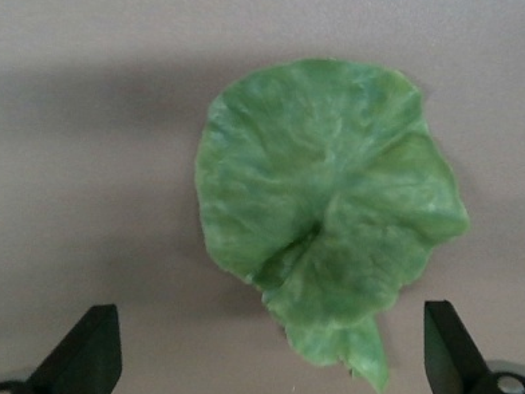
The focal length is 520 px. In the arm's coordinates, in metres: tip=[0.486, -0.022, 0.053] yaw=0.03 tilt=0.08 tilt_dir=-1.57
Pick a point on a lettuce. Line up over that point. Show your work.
Lettuce: pixel (323, 200)
Going straight down, the gripper lands at: (280, 239)
Gap right in the image ~ 0.018 m
Gap up in the image ~ 0.017 m
Image right, in the arm's axes = (cos(yaw), sin(yaw)) = (cos(0.03), sin(0.03)) = (1.000, 0.030)
Image up, in the arm's axes = (-sin(yaw), cos(yaw)) = (-0.030, 1.000)
Move = gap right * image right + gap up * image up = 0.018 * (1.000, 0.030) + 0.017 * (-0.030, 1.000) = (0.017, 0.018) m
Goal = tip + move = (0.486, -0.022) + (0.017, 0.018) = (0.503, -0.004) m
Distance to move = sqrt(0.017**2 + 0.018**2) = 0.025 m
Lined up already (within 0.02 m)? 0.025 >= 0.02, so no
